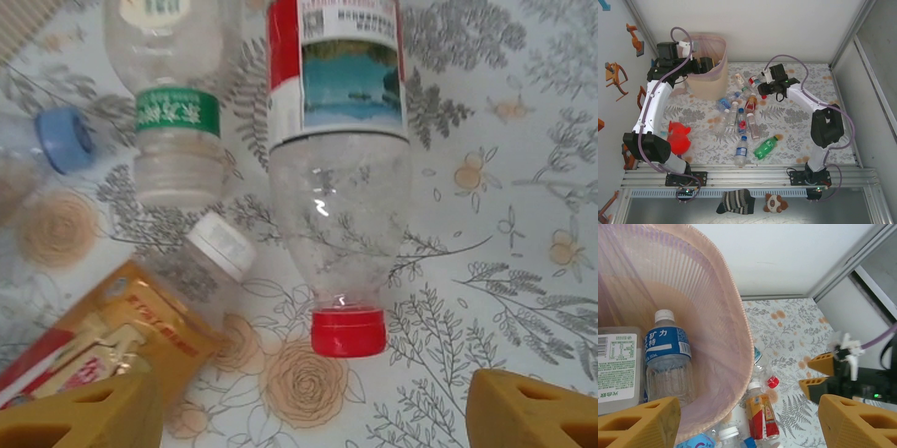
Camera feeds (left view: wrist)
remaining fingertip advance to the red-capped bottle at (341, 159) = 11 cm.
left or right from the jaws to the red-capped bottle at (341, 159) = Right.
